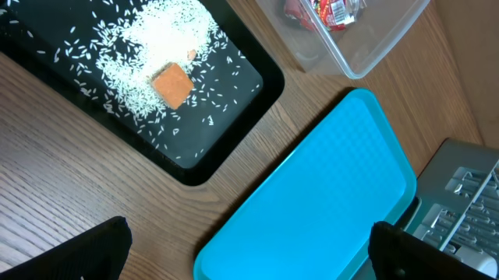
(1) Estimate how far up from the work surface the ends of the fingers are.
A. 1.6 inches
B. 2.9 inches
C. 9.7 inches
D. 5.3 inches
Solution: C
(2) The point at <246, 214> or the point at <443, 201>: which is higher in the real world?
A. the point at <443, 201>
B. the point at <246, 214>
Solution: A
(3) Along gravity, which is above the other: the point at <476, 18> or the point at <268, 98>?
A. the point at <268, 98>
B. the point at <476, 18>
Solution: B
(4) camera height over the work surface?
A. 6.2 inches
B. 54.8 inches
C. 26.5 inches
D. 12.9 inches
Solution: D
